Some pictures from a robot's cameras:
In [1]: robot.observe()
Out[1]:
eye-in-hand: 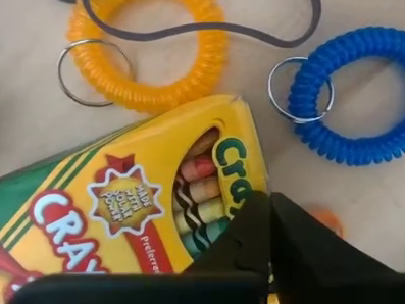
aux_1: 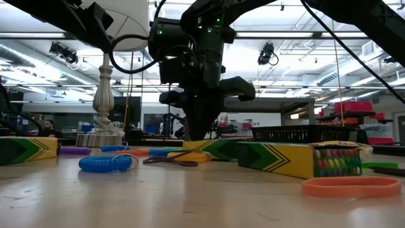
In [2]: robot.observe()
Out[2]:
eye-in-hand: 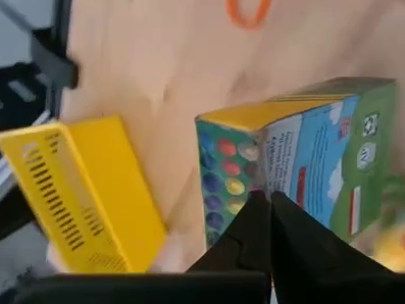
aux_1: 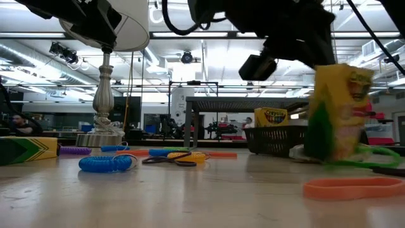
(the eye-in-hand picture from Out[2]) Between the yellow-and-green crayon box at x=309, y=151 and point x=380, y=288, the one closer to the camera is point x=380, y=288.
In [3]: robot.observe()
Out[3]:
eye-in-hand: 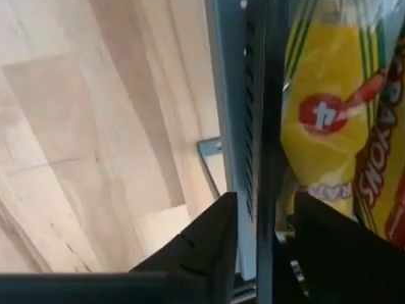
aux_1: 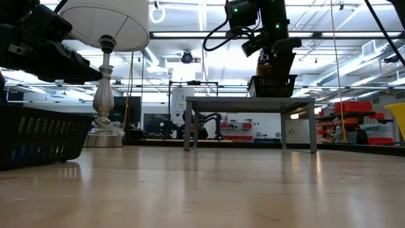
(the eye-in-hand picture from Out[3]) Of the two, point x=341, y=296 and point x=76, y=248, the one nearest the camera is point x=341, y=296.
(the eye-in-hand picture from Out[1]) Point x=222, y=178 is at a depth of 9.3 cm.
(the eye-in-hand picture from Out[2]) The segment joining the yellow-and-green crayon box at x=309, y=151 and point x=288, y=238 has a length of 4.4 cm.
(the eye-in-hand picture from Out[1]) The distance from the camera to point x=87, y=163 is 9.1 cm.
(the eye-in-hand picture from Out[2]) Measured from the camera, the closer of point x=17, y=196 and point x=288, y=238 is point x=288, y=238.
